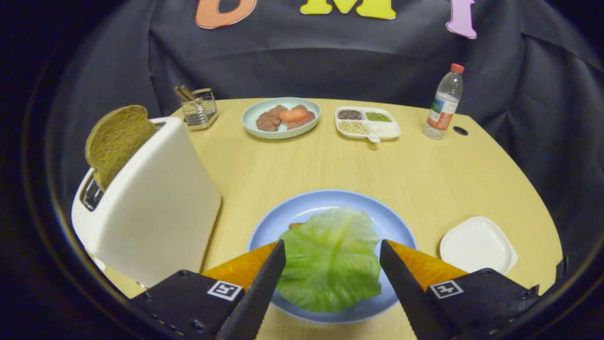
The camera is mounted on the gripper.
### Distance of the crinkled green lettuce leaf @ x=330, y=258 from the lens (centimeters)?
19 cm

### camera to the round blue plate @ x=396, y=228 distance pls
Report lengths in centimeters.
23 cm

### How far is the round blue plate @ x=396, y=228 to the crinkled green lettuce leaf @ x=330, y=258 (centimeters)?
10 cm

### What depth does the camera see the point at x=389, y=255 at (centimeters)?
12 cm

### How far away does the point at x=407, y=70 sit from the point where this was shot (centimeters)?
59 cm

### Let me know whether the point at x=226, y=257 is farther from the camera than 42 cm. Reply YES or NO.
NO

